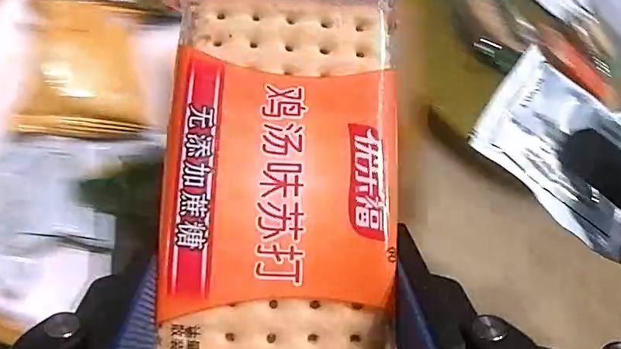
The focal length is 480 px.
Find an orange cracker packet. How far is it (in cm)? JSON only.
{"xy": [276, 233], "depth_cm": 10.2}
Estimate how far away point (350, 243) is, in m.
0.10
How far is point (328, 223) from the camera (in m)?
0.10
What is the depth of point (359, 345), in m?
0.10
